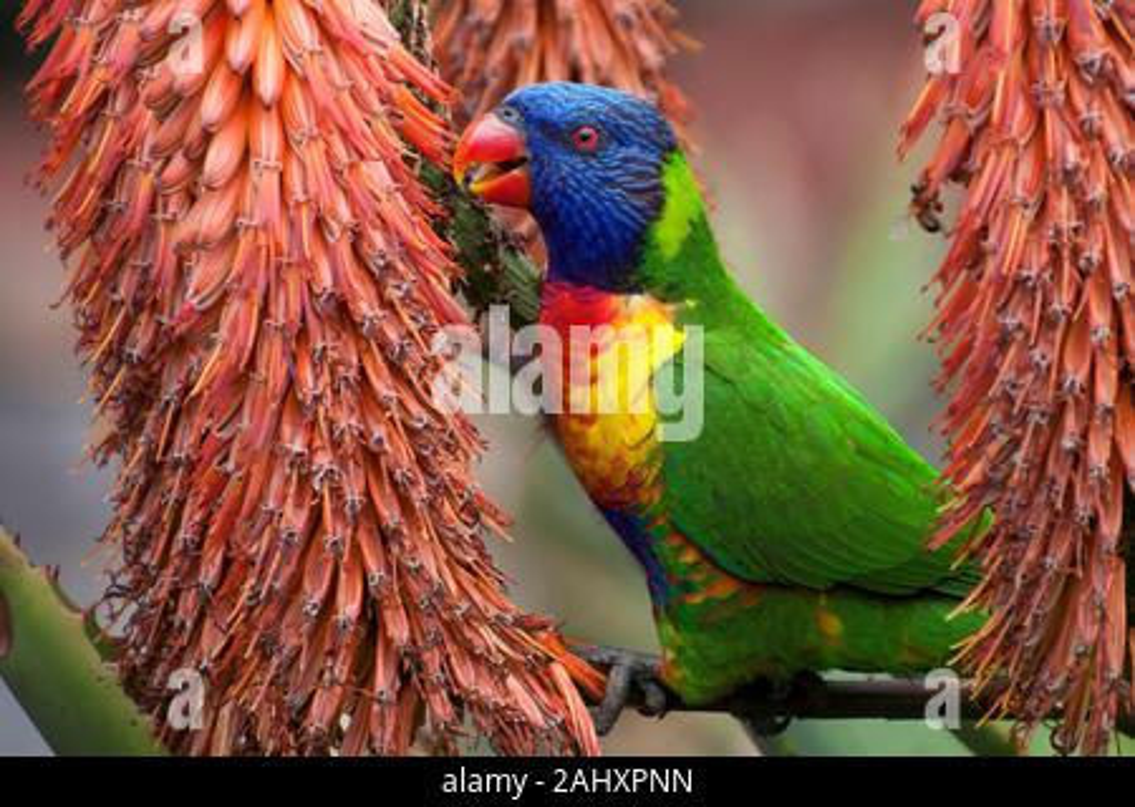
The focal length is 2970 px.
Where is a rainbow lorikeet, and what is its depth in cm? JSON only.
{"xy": [768, 437], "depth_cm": 63.1}
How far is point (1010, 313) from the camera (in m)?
0.477
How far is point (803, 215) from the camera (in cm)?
82.3
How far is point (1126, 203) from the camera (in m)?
0.478
